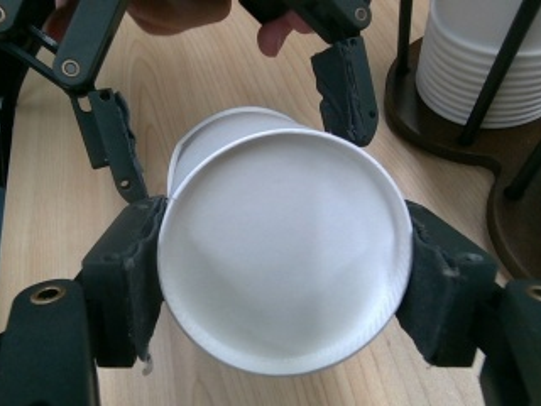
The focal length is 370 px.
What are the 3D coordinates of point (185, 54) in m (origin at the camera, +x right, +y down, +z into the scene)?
(-0.074, -0.128, 0.311)

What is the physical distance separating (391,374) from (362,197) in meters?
0.122

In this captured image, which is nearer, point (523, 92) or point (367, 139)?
point (367, 139)

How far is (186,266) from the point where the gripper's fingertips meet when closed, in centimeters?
3.7

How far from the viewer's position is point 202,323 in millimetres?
80

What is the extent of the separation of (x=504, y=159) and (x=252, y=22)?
0.223 metres

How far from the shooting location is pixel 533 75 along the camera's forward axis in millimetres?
179

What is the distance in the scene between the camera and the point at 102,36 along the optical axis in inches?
4.32

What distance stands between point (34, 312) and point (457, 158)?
8.42 inches

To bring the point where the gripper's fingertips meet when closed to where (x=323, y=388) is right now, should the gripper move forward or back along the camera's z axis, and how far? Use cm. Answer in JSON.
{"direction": "forward", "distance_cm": 5.9}

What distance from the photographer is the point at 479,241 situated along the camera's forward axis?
0.634 feet

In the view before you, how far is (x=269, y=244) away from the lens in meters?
0.082

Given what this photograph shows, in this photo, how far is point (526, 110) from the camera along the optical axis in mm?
199

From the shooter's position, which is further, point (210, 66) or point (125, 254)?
point (210, 66)

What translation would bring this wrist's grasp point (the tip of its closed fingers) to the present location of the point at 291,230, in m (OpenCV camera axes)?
(0.005, -0.002, -0.030)

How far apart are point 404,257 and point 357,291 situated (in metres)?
0.013

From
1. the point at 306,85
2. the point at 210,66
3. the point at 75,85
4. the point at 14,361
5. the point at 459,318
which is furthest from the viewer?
the point at 210,66

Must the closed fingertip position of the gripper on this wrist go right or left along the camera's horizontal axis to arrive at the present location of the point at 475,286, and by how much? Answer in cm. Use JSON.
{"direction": "right", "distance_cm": 3.9}

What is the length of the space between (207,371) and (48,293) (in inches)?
5.39

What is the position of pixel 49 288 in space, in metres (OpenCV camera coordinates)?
(-0.041, 0.016, 0.064)

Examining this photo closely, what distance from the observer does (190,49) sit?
0.313 metres

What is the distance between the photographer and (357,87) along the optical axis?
140mm

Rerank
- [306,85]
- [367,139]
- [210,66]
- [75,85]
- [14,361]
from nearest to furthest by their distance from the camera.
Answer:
[14,361] < [75,85] < [367,139] < [306,85] < [210,66]

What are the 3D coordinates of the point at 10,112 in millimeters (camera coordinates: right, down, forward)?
(-242, -84, 321)

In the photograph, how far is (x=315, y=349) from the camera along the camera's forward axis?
0.083 metres

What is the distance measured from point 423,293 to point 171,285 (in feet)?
0.177

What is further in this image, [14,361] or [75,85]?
[75,85]
